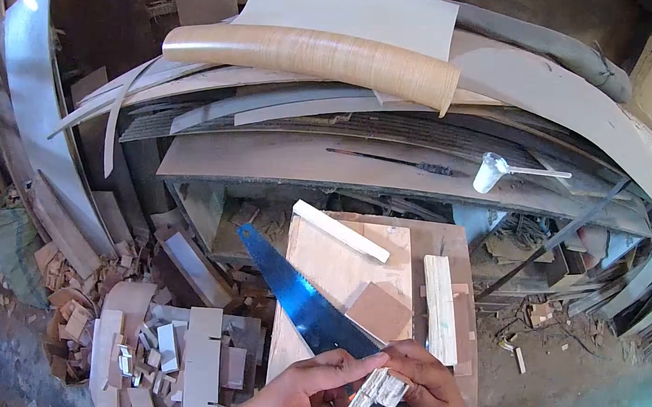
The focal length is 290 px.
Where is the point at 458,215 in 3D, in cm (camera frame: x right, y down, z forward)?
(51.1, 3.7, 103.0)

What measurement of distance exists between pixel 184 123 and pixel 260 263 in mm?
349

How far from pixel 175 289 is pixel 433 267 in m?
1.305

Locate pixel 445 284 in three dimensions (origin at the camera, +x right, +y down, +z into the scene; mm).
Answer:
(236, 155, 519)

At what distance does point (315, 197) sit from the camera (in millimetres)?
1050

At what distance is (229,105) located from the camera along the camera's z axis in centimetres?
54.7

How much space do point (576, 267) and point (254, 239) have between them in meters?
1.334

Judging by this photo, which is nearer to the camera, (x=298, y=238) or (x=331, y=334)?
(x=331, y=334)

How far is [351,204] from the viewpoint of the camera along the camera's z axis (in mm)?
1033

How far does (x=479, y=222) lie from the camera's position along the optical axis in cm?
86.4

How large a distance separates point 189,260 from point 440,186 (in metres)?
1.252

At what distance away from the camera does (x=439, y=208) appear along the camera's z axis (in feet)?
3.756

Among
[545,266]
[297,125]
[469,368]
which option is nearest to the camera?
[469,368]

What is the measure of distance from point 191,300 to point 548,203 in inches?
62.42

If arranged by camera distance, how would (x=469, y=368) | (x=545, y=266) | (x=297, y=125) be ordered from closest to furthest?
1. (x=469, y=368)
2. (x=297, y=125)
3. (x=545, y=266)

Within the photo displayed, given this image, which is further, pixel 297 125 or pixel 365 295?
pixel 297 125

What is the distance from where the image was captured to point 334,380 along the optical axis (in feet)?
0.673

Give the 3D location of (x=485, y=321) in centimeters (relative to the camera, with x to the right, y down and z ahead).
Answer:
(92.3, 65.9, 137.0)

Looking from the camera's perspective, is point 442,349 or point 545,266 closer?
point 442,349

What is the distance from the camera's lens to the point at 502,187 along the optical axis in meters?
0.689

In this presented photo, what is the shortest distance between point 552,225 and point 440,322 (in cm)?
104.6

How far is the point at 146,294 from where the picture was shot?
0.915m

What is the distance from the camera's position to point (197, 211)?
891 mm
